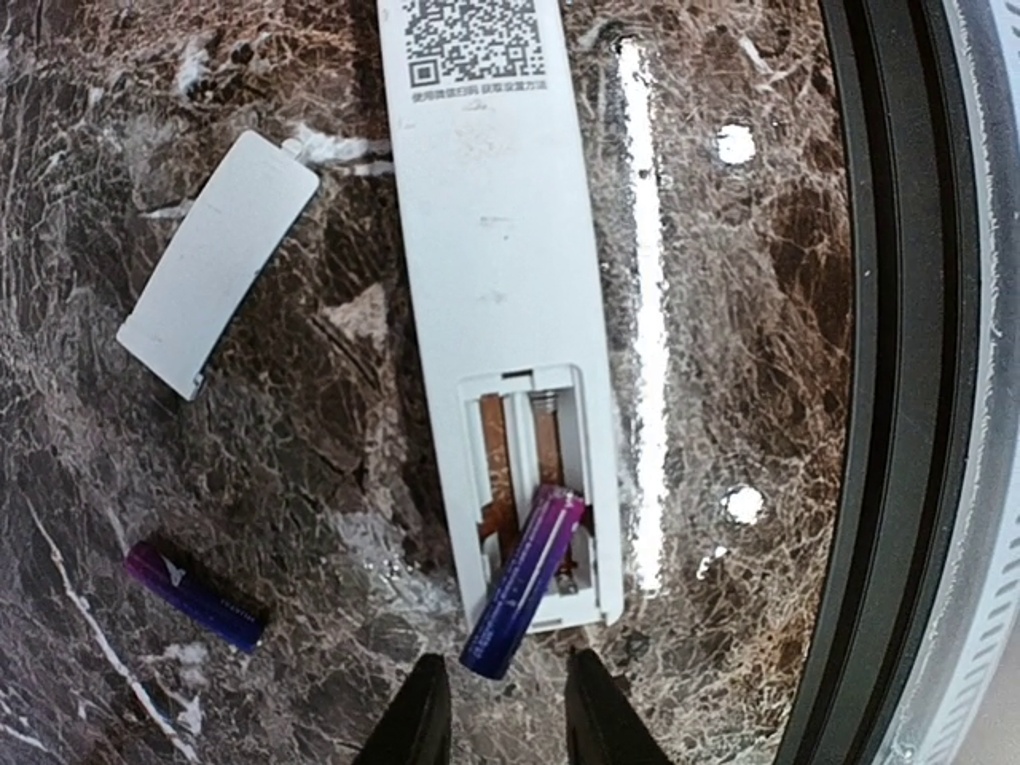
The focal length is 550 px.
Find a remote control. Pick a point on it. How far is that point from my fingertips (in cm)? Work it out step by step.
Where the fingertips would meet: pixel (509, 674), depth ≈ 9.2 cm
Remote control: pixel (499, 270), depth ≈ 9.8 cm
Ahead = object depth - fingertip depth = 9.8 - 9.2 = 0.6 cm
Right of the fingertips ≈ -0.2 cm
Down from the fingertips ≈ -7.5 cm
Distance = √(ahead² + right² + down²) = √(0.6² + (-0.2)² + (-7.5)²) = 7.5 cm
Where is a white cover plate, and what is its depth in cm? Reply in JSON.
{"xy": [217, 262], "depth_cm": 11.2}
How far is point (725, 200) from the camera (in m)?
0.118
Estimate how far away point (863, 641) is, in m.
0.145
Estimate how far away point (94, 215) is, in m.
0.111
